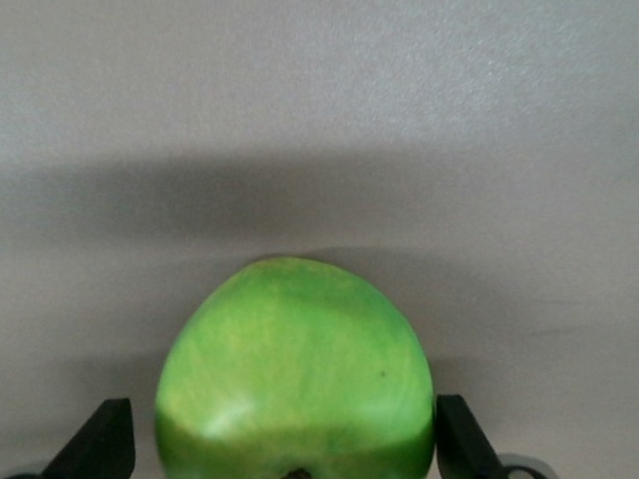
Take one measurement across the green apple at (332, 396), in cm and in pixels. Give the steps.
Actual size ≈ 7.2 cm
Opposite edges: (157, 396), (433, 396)
Apparent size = 433 - 157 = 276 px
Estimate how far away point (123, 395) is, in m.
0.187
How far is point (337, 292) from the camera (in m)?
0.140
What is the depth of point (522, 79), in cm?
16.2
